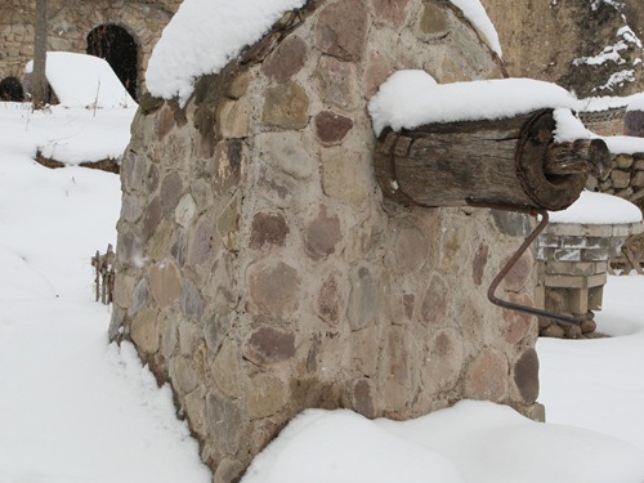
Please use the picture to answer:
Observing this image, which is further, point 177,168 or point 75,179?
point 75,179

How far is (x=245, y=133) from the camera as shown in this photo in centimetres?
261

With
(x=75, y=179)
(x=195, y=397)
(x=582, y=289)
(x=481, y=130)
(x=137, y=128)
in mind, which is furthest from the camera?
(x=75, y=179)

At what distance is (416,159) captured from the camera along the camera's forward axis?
265 cm

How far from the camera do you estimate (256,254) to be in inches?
103

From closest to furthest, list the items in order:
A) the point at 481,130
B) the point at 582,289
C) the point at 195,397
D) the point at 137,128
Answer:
the point at 481,130 → the point at 195,397 → the point at 137,128 → the point at 582,289

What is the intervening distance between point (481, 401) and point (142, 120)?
1.76 m

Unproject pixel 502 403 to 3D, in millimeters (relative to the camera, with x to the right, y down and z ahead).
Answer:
(719, 645, 3259)

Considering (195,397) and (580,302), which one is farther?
(580,302)

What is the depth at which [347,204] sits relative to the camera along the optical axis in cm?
279

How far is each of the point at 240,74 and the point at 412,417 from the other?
4.40 ft

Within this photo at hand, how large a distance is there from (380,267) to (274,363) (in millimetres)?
521

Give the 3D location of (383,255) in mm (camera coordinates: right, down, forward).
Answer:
(214, 50, 2885)

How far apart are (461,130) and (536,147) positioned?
30cm

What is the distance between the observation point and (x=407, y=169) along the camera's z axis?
8.84 feet

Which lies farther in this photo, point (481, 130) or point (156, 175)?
point (156, 175)

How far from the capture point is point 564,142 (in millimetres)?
2219

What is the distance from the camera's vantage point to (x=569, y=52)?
77.3ft

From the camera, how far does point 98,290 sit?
5.64m

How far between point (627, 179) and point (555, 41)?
15.5 m

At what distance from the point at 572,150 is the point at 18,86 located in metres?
17.1

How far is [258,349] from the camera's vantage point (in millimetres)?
2617

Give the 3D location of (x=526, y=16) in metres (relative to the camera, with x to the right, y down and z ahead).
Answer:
(5.72, -6.32, 23.02)
